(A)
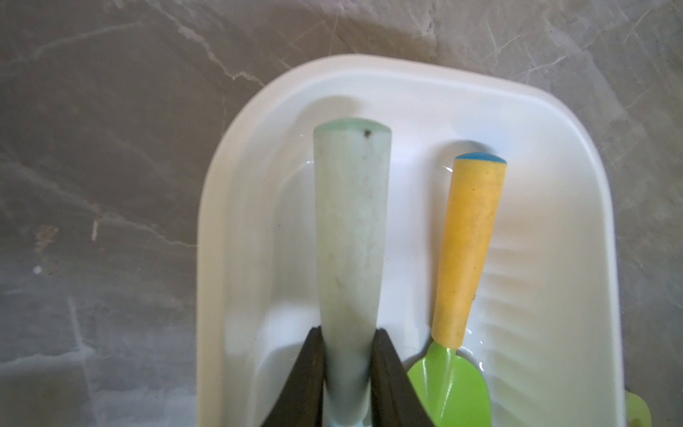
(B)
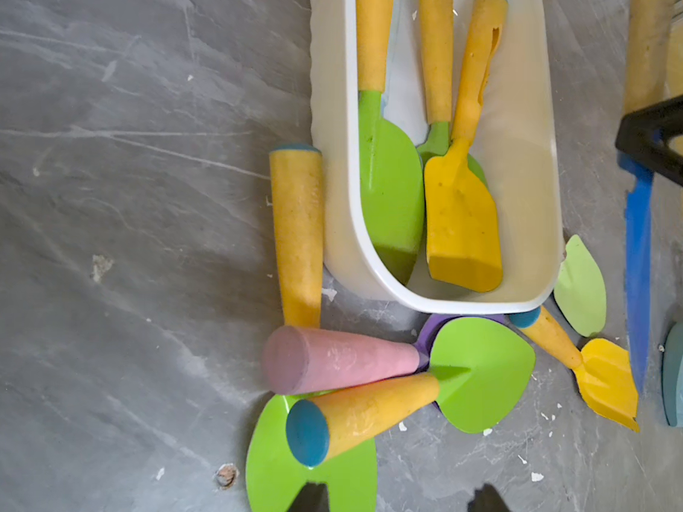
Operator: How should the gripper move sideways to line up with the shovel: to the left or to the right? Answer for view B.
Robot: right
